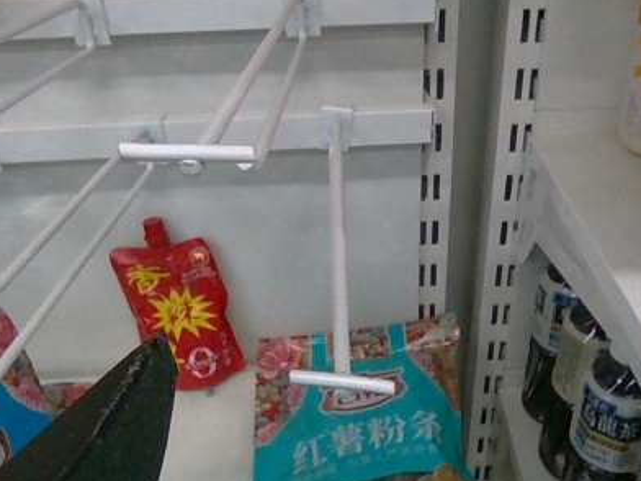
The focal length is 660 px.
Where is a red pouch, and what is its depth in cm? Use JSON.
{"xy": [175, 292], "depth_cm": 60.3}
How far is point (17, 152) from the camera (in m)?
0.504
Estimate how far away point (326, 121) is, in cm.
51.7
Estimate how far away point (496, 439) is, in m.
0.728
